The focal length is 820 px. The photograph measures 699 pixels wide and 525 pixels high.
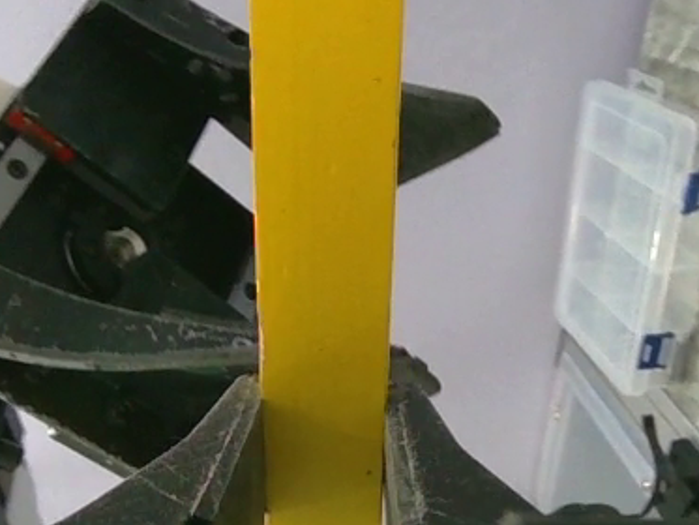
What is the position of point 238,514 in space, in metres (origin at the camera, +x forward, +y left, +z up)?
(0.096, 0.013, -0.030)

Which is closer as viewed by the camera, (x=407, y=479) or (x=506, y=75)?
(x=407, y=479)

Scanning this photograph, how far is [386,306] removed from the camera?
0.12 m

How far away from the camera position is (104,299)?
9.29 inches

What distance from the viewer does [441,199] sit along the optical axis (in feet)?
2.20

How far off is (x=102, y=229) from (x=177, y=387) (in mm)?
66

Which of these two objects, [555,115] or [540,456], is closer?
[555,115]

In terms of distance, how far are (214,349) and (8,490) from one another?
0.20 m

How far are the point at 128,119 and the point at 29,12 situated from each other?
0.36m

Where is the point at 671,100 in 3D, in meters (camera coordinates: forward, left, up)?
(0.571, -0.228, 0.114)

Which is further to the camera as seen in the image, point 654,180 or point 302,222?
point 654,180

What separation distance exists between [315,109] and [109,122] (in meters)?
0.14

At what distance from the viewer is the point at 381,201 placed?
11.7cm

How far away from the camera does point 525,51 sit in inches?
24.48

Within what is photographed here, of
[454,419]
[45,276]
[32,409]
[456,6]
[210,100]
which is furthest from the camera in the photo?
[454,419]

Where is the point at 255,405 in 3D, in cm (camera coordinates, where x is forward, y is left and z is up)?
(12.1, 1.4, -2.1)

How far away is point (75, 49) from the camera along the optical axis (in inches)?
9.41

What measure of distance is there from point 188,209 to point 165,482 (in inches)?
7.15

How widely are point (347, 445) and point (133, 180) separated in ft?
0.44

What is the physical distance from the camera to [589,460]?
72.7 centimetres

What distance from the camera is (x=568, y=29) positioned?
0.62 metres

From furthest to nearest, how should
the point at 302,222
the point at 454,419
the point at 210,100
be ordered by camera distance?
1. the point at 454,419
2. the point at 210,100
3. the point at 302,222

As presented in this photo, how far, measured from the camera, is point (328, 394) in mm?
127
